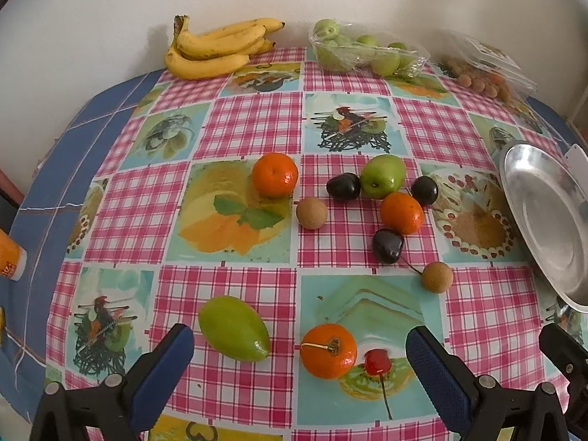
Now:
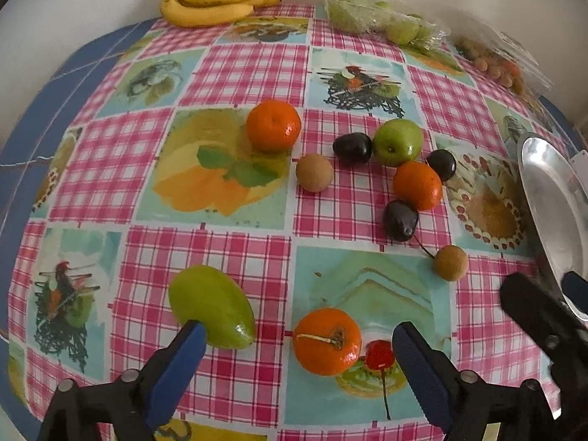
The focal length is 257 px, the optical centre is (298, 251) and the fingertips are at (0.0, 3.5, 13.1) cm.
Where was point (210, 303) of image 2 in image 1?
[232, 325]
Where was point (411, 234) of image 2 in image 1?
[397, 257]
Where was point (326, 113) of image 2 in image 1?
[320, 157]
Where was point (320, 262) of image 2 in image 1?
[322, 287]
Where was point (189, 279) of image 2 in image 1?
[214, 307]
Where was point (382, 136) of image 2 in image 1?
[367, 174]
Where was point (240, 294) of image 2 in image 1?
[256, 317]
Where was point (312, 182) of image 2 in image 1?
[310, 222]
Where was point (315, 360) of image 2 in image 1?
[318, 366]
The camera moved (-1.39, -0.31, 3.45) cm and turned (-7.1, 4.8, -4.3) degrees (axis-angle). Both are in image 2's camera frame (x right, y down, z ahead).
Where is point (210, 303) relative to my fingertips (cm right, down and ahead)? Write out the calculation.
In image 1: (232, 325)
Lens distortion: too large to triangulate
Depth ≈ 12.1 cm
Right of the camera ≈ -4.4 cm
Down from the camera ≈ 2.6 cm
Offset = (right, down, depth) - fingertips = (-4.4, 2.6, 12.1) - (0.0, 3.5, 13.1) = (-4.4, -0.9, -1.0) cm
Between the fingers? maybe
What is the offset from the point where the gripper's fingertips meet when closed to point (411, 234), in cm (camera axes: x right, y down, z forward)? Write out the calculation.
In image 1: (397, 257)
Lens distortion: small
Without the rotation = (397, 257) rotated by (7.1, -4.8, 4.3) degrees = (374, 232)
Shift in x = 374 - 411 = -37 px
Pixels from centre = 374 - 298 = 76 px
Depth = (focal length * move right - pixels from centre * move ahead) / shift = (257 * (-1.39) - 76 * 3.45) / (-37) = (-357.23 - 262.2) / (-37) = -619.43 / (-37) = 16.7 cm
Right of the camera ≈ 7.9 cm
Down from the camera ≈ -1.1 cm
Offset = (right, down, depth) - fingertips = (7.9, -1.1, 16.7) - (0.0, 3.5, 13.1) = (7.9, -4.6, 3.6) cm
Between the fingers? no
